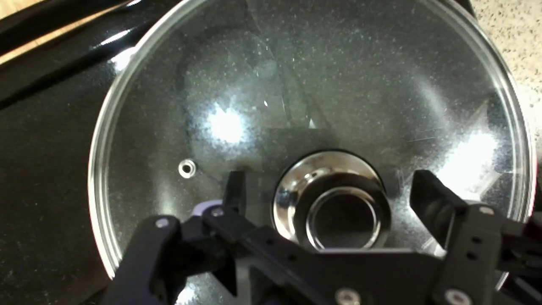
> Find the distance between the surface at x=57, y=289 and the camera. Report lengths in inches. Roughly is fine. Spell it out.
ten inches
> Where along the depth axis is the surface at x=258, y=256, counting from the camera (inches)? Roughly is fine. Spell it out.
three inches
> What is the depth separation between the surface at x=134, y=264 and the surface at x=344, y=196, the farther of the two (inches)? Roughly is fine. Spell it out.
three inches
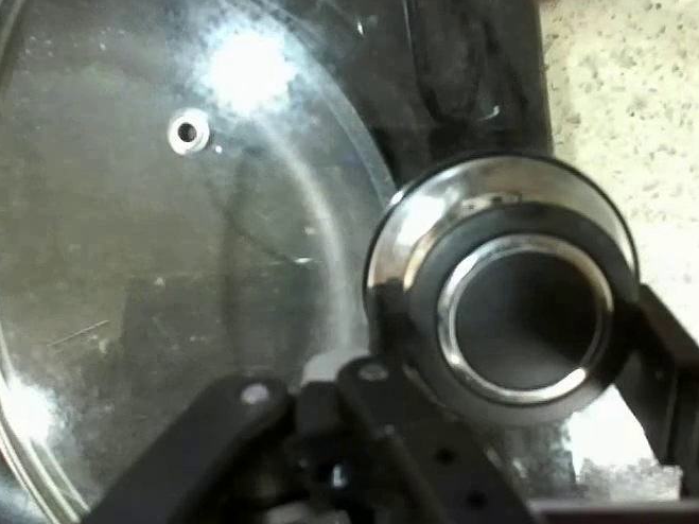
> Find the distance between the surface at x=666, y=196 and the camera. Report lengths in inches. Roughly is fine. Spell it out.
fifteen inches
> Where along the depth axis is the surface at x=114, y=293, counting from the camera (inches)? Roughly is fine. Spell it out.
twelve inches
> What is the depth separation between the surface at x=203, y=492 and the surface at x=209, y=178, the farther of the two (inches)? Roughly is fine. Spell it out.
eight inches
